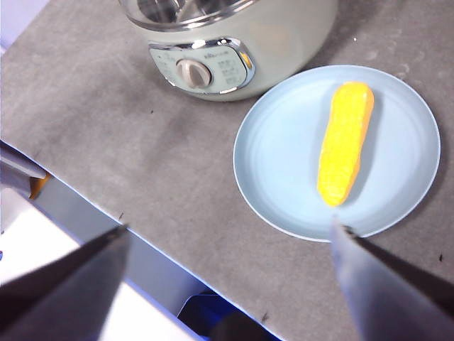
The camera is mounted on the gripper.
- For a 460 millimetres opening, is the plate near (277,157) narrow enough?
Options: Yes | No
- Yes
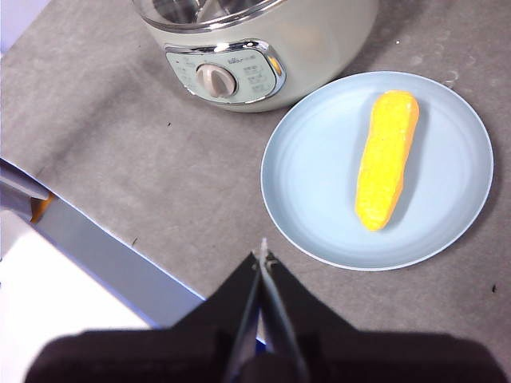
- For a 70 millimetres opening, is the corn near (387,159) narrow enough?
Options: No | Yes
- Yes
